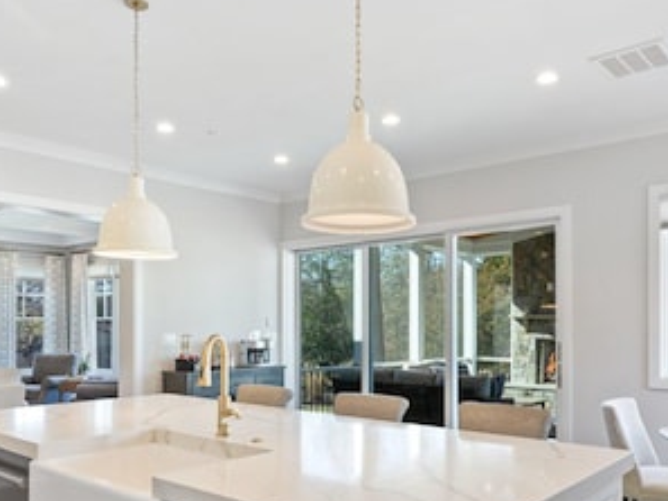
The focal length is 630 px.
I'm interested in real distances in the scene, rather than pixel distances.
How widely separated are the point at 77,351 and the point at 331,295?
5.85 meters

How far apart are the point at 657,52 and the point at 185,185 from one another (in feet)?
14.4

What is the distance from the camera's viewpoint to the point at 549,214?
5.21m

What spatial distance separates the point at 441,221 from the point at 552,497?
460 centimetres

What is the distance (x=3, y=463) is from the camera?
2.54 meters

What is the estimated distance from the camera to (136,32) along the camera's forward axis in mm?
3476

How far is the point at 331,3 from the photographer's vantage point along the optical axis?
3131 millimetres

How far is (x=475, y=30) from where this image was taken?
337 centimetres

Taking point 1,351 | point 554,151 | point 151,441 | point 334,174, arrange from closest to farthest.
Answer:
point 334,174, point 151,441, point 554,151, point 1,351

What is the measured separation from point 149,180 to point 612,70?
4177 mm

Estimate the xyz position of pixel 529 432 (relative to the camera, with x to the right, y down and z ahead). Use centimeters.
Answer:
(87, 81, 270)

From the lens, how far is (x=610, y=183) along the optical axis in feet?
16.2

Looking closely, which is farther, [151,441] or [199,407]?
[199,407]

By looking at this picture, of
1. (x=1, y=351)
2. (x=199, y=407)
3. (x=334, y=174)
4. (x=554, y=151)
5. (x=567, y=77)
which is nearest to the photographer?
(x=334, y=174)

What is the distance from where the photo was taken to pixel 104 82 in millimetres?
4158

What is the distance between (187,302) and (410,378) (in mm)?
2339

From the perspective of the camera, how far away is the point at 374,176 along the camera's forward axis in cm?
215

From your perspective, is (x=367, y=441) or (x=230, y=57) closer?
(x=367, y=441)

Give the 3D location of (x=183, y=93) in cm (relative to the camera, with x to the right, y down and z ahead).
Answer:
(-97, -100, 434)

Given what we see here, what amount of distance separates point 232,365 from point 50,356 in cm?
456

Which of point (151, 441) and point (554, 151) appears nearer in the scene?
point (151, 441)

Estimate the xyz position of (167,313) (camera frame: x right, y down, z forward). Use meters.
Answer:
(-1.60, 0.64, 6.22)

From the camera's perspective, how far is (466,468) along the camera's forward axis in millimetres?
1827
